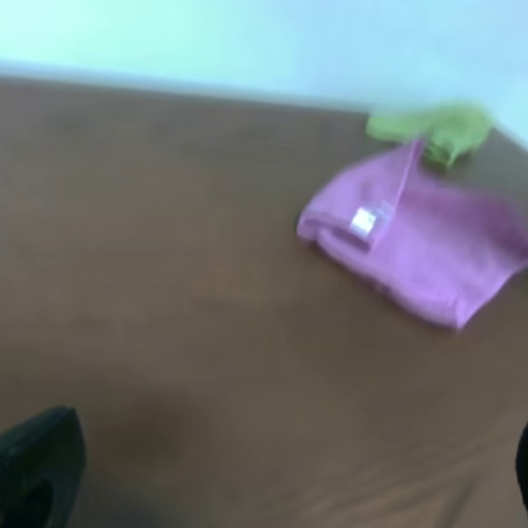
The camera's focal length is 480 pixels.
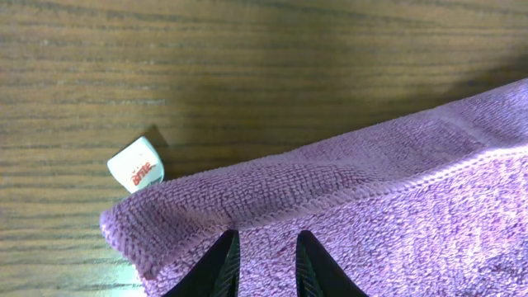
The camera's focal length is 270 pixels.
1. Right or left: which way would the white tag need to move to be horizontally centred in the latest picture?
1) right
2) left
1
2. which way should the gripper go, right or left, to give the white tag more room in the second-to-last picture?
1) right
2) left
2
